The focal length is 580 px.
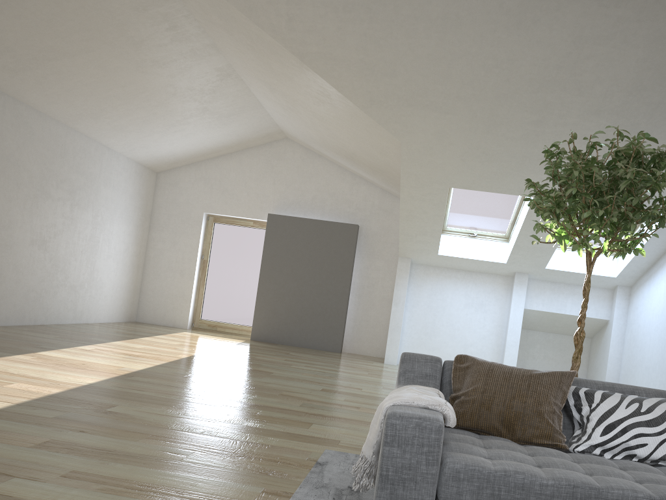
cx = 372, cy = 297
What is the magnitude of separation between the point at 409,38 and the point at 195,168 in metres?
6.48

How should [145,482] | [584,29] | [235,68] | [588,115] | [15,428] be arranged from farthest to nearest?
[235,68] → [588,115] → [584,29] → [15,428] → [145,482]

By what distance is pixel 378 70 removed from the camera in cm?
561

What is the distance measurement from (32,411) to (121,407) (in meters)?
0.53

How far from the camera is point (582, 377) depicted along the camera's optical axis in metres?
9.90

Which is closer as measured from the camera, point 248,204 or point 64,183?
point 64,183

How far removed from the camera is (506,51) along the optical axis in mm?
5154

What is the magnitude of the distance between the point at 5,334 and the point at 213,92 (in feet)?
13.3

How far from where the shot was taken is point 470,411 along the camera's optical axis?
249 cm

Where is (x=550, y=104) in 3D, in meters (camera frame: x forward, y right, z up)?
(5.65, 1.74, 1.89)

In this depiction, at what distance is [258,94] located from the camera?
8.19 meters

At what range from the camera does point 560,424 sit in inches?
97.4

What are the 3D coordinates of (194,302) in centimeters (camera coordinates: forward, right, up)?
(1067, -331, -8)

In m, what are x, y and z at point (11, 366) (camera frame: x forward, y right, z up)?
(4.67, -2.93, -0.56)

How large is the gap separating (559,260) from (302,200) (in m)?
4.56

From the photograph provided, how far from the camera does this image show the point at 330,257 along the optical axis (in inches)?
394

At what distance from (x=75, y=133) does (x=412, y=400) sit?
7910mm

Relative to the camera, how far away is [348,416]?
14.9 ft

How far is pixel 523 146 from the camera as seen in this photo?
630 centimetres

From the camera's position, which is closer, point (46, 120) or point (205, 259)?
point (46, 120)

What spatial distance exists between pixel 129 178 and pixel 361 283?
4.32 metres

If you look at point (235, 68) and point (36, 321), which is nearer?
point (235, 68)

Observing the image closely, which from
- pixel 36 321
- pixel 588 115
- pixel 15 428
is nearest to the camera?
pixel 15 428
